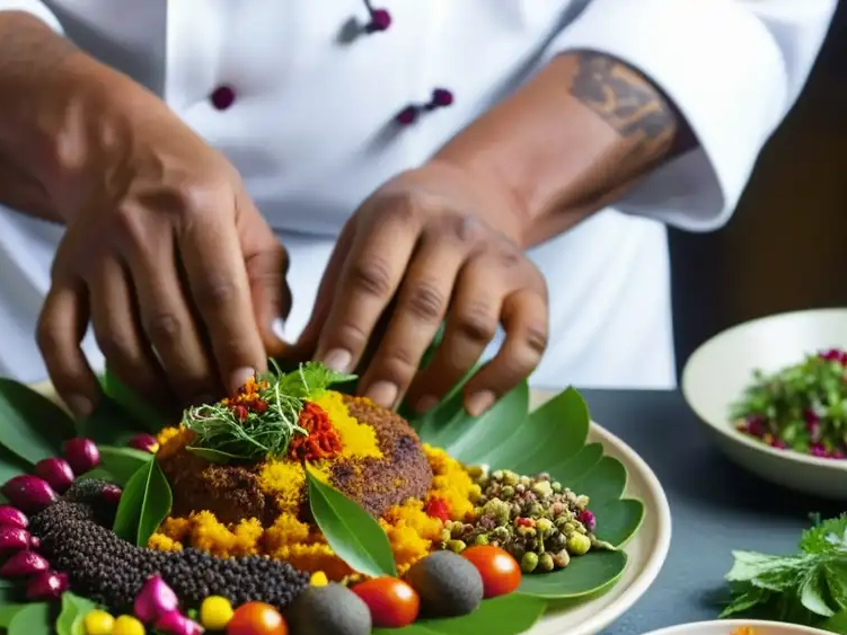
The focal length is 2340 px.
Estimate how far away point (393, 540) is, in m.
0.97
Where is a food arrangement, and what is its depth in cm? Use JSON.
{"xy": [267, 526], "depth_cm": 98.9}
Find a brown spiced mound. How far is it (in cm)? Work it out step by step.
Position in the image: (340, 473)
Endpoints: (174, 488), (425, 461)
Apparent size = sqrt((425 - 174)**2 + (488 - 461)**2) = 252 px
True size ~ 10.9 cm
Distance = focal length * true size / apparent size = 2340 * 10.9 / 252 = 101.2 cm
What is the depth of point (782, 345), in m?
1.22
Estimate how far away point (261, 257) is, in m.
1.09
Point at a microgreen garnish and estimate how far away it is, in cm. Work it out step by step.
Position in the image: (258, 415)
Endpoints: (188, 449), (346, 373)
Apparent size = sqrt((346 - 188)**2 + (449 - 373)**2) = 175 px
True size ~ 7.5 cm
Distance = focal length * true size / apparent size = 2340 * 7.5 / 175 = 100.3 cm
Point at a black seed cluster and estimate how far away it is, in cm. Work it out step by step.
Position in the image: (133, 564)
Endpoints: (32, 531), (298, 593)
Apparent size = sqrt((298 - 32)**2 + (593 - 531)**2) = 273 px
True size ~ 10.9 cm
Distance = focal length * true size / apparent size = 2340 * 10.9 / 273 = 93.4 cm
